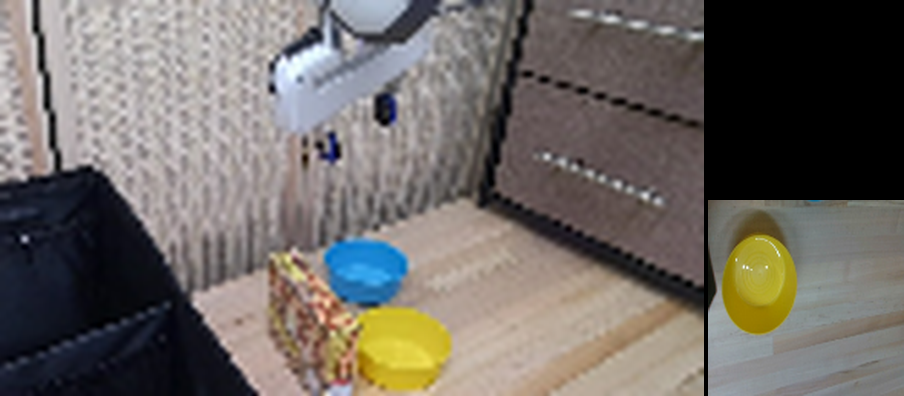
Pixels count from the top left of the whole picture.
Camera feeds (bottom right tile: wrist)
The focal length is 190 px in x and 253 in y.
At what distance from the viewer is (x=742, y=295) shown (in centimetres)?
36.3

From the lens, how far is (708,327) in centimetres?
37.4

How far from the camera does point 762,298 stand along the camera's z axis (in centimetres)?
37.7

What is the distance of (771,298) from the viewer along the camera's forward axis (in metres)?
0.38
